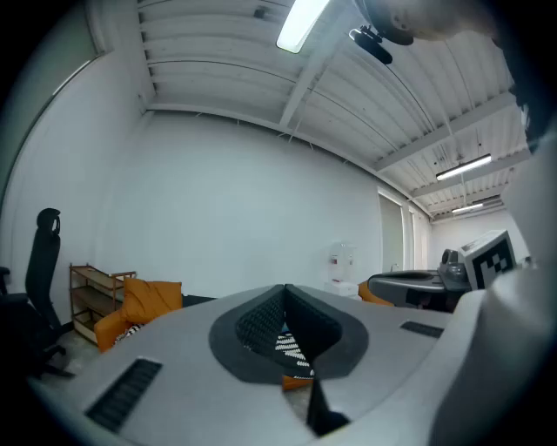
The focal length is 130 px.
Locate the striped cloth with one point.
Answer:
[291,348]

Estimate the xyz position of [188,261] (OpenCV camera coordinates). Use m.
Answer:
(-0.904, 0.373, 1.104)

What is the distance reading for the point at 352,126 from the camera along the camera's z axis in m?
1.460

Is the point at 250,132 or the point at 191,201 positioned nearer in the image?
the point at 191,201

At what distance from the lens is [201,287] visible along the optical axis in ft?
3.625

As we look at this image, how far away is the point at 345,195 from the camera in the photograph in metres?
1.896

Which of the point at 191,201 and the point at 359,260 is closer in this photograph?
the point at 191,201

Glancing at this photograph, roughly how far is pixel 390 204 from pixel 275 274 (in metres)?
2.977

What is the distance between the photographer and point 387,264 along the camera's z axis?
2.142 m

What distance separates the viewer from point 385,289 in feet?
0.401

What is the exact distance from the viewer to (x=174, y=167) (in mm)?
1150

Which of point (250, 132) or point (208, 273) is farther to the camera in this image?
point (250, 132)

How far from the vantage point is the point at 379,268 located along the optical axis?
6.415 ft

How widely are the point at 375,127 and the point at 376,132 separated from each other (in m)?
0.107

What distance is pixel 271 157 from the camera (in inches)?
61.35

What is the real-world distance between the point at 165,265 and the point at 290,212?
145.3cm

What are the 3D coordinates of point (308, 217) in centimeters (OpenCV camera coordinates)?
(34.5, -7.9, 160.9)

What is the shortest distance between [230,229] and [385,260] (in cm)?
276.6
